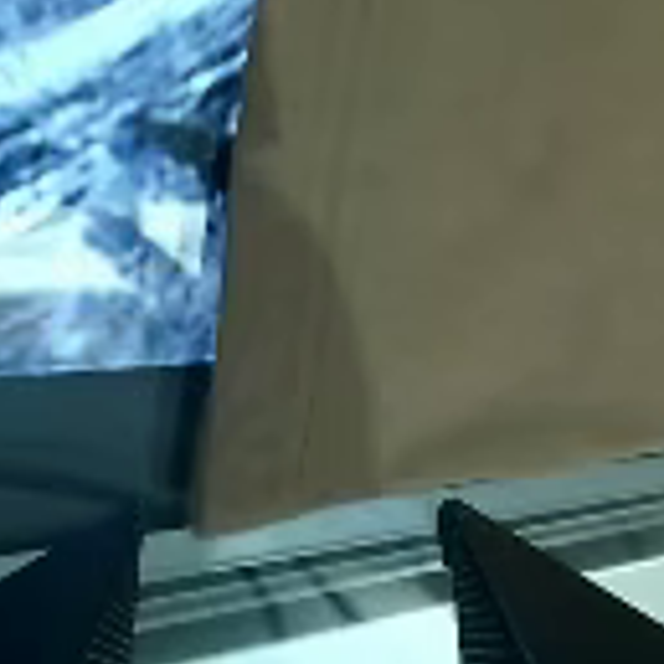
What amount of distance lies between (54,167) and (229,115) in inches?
1.57

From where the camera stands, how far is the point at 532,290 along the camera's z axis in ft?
1.094

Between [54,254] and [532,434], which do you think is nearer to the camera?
[54,254]

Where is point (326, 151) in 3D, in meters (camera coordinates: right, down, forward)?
(-0.001, -0.041, 0.280)

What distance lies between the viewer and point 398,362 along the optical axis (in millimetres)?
318

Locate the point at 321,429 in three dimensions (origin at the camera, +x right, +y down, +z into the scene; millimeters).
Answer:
(-3, 25, 314)

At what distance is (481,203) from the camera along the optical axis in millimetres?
311

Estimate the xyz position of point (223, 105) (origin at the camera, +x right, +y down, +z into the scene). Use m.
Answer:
(-0.023, -0.048, 0.261)

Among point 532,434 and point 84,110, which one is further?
point 532,434

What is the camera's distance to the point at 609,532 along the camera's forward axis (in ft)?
1.272

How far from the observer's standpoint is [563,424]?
36.1 cm

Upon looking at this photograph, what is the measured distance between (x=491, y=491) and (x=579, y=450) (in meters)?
0.031

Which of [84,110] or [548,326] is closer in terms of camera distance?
[84,110]

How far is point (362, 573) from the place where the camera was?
33.5 centimetres

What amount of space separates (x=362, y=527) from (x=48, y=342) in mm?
110

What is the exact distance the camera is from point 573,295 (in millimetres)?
343

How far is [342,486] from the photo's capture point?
32.5cm

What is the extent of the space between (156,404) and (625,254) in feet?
0.465

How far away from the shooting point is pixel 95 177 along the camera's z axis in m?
0.253

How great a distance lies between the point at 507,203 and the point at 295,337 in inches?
2.57

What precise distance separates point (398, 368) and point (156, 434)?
68mm
